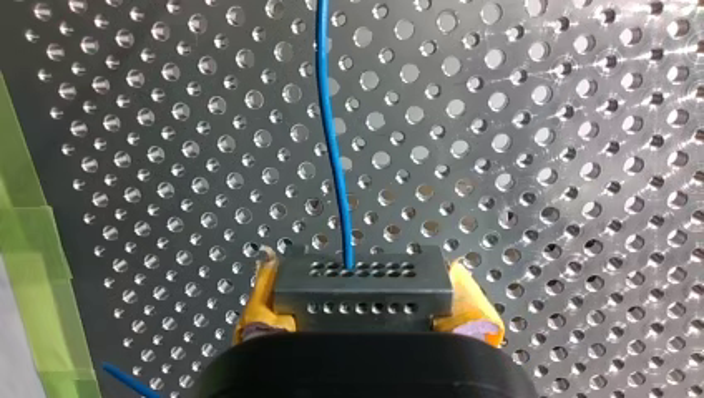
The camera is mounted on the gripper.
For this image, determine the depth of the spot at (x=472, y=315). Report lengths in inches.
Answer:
4.4 in
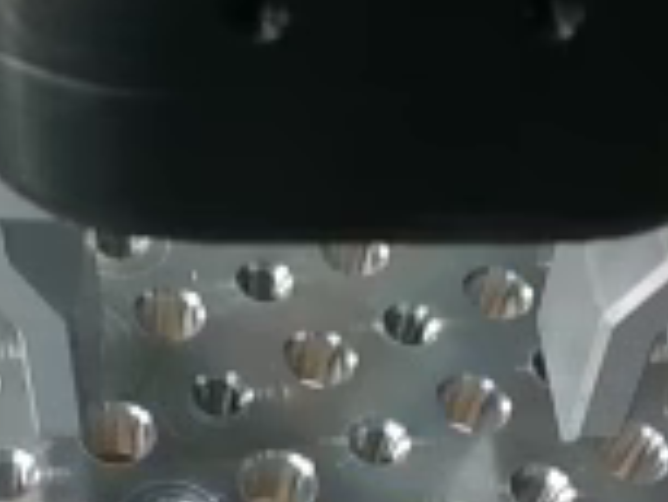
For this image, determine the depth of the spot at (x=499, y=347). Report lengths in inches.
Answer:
6.9 in
